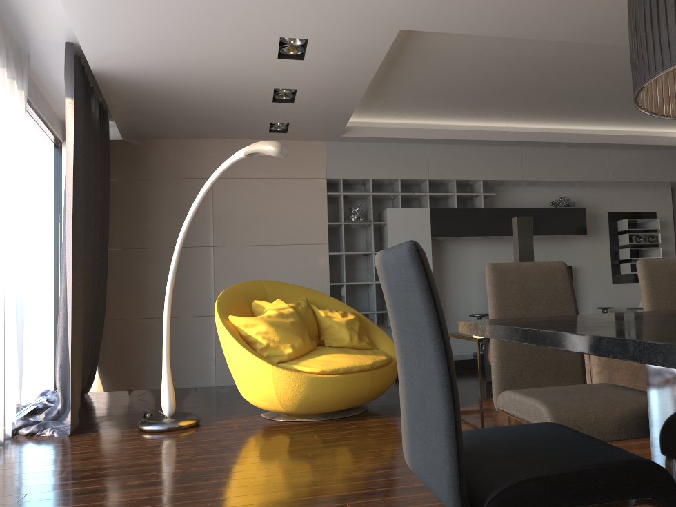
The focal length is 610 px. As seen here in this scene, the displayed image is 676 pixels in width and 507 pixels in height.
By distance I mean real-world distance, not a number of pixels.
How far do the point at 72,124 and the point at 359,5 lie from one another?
86.8 inches

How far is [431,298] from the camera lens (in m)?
1.20

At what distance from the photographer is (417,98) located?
5.71 metres

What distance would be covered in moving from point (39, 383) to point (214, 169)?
98.1 inches

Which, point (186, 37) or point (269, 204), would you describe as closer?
point (186, 37)

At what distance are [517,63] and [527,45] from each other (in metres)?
0.35

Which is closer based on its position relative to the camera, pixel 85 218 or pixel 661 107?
pixel 661 107

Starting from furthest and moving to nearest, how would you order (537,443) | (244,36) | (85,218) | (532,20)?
(85,218)
(244,36)
(532,20)
(537,443)

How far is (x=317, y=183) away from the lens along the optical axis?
6470 millimetres

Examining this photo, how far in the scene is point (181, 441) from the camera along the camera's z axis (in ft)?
12.6

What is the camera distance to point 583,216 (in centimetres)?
689

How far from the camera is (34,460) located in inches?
142

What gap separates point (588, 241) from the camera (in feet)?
23.9

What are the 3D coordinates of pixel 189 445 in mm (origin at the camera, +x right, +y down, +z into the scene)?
(-873, 1139, 3714)

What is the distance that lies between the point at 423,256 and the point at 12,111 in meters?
4.02

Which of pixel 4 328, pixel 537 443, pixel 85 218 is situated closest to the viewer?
pixel 537 443

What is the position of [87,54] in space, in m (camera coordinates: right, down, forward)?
(-1.64, -1.31, 4.20)

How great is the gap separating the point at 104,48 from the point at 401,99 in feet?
8.74

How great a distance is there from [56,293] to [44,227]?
2.59ft

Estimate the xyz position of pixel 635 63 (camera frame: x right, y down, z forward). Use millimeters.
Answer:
(862, -553, 1678)

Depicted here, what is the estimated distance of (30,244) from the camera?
5233 millimetres

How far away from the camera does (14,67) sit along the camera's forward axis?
14.4ft

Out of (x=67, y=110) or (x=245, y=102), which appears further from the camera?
(x=245, y=102)
